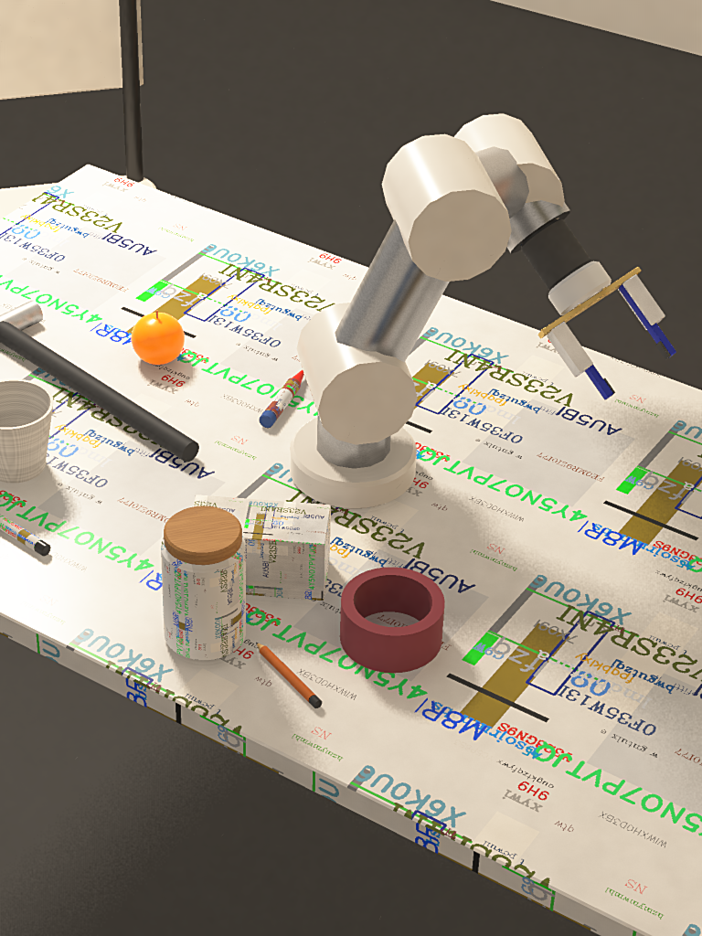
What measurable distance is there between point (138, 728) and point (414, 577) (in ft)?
3.726

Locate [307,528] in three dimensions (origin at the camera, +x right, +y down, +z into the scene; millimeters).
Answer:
(-43, 60, 2002)

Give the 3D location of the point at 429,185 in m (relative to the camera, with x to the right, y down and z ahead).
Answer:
(0.075, -0.272, 1.966)

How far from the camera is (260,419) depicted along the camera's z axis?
2.249m

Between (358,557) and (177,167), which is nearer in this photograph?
(358,557)

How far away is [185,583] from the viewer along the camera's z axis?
6.209 feet

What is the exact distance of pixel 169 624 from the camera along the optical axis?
76.43 inches

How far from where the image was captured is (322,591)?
2021 millimetres

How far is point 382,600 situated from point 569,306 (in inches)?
16.06

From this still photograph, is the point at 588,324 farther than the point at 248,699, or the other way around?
the point at 588,324

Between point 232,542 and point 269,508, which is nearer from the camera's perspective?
point 232,542

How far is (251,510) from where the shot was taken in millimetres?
2023

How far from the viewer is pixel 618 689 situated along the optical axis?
1940 millimetres

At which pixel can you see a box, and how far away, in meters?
(281, 545), 1.989 meters

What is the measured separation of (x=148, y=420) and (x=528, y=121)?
253.2cm

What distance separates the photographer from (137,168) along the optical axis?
3366mm

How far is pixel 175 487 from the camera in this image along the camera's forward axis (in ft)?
7.108

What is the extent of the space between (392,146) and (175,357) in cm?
221.5
